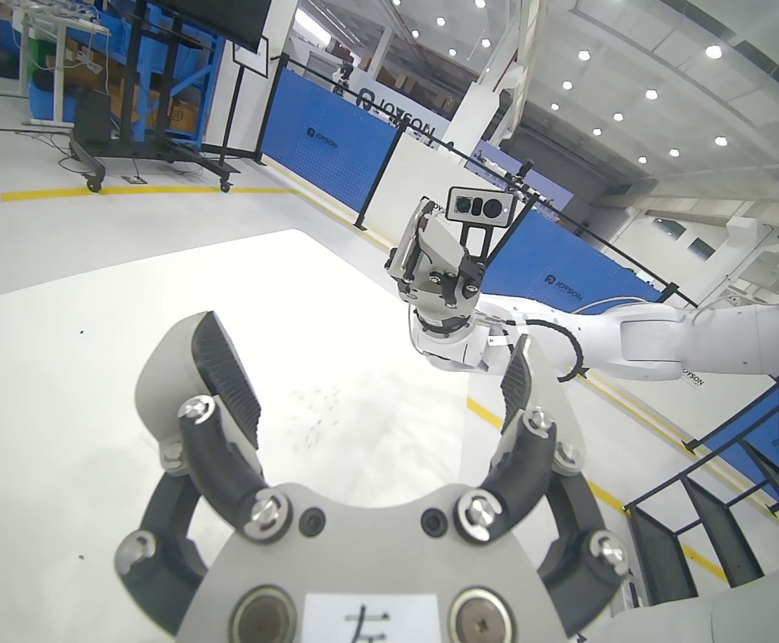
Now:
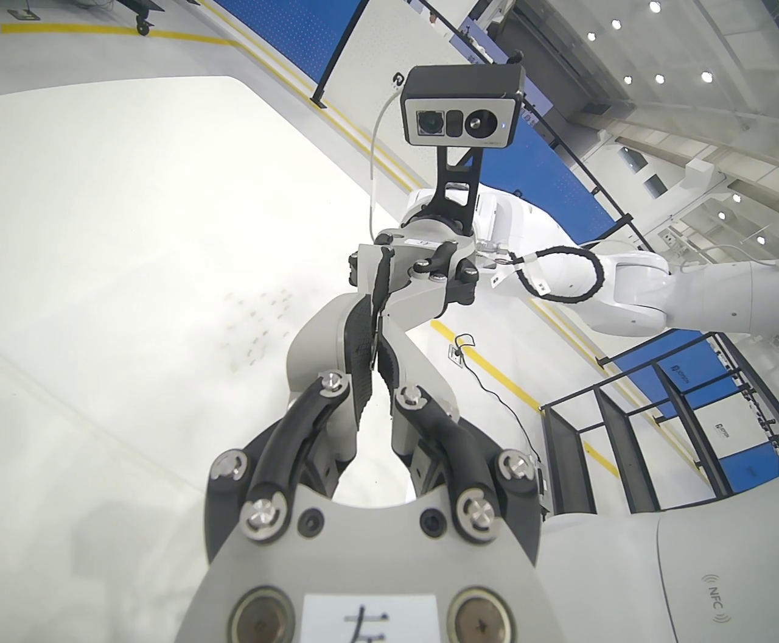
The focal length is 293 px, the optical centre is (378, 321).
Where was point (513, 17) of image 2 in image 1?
[521, 131]
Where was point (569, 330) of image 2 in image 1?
[644, 414]
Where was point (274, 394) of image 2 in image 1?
[325, 473]
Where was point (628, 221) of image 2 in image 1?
[674, 290]
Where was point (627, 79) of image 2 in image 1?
[641, 159]
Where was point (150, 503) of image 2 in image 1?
hidden
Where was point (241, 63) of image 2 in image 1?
[300, 204]
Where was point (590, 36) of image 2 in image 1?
[596, 132]
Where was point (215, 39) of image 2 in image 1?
[280, 189]
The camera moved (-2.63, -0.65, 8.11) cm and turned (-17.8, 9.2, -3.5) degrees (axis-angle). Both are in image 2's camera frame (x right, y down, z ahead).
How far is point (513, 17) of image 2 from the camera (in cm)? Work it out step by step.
Match in image 1: (521, 131)
Lens distortion: too large to triangulate
Estimated depth ≈ 505.8 cm
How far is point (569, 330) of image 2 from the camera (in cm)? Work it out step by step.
Match in image 1: (644, 414)
Lens distortion: too large to triangulate
Estimated depth ≈ 355.4 cm
